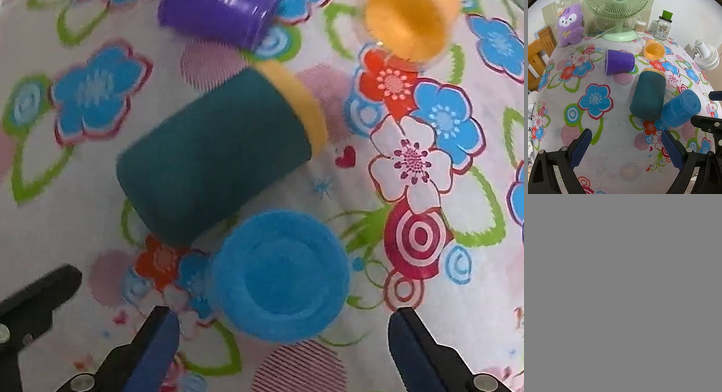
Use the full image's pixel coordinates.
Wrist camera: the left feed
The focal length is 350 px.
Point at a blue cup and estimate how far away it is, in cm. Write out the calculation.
Position in the image: (280, 277)
Edge pixels: (236, 327), (327, 226)
Size in pixels = √((327 − 236)² + (327 − 226)²) = 136 px
Actual size ≈ 5.4 cm
Depth = focal length × actual size / size in pixels = 350 × 5.4 / 136 = 13.9 cm
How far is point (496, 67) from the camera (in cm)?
26.6
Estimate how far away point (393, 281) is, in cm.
21.9
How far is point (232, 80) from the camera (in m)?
0.18
